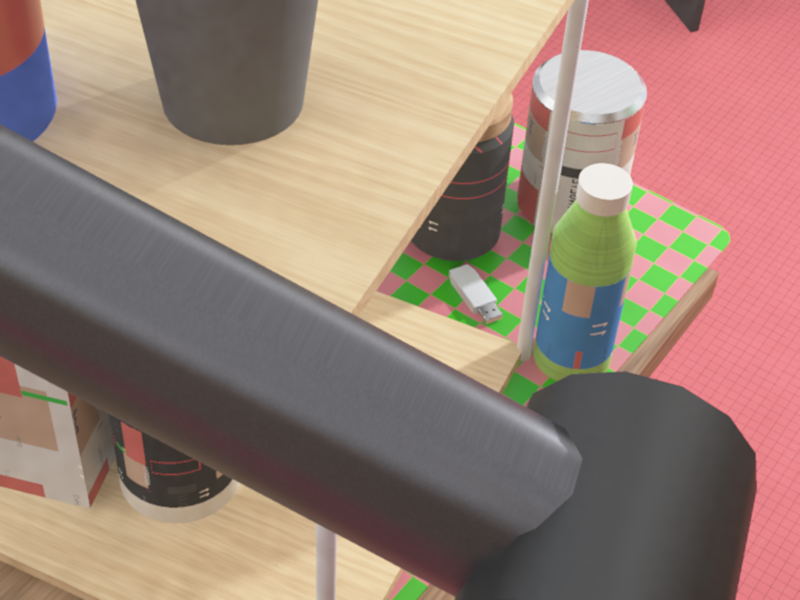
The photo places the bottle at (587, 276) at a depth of 83.1 cm.
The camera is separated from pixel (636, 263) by 97.7 cm.
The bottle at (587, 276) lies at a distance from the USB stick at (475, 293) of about 12.5 cm.
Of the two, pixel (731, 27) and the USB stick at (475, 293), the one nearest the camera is the USB stick at (475, 293).
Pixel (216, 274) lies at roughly 35.0 cm from the camera.
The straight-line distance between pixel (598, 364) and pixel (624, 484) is 54.6 cm.
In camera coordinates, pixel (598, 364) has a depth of 89.2 cm.
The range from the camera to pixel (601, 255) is 82.2 cm.
